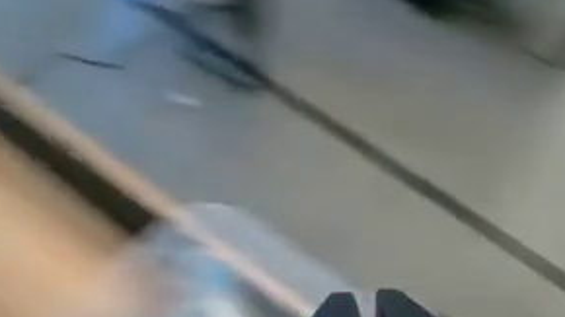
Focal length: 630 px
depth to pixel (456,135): 2.18 metres
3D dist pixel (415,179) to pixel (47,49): 1.16 metres
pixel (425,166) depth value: 2.00 metres
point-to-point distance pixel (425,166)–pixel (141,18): 1.05 metres
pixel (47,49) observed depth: 1.89 metres
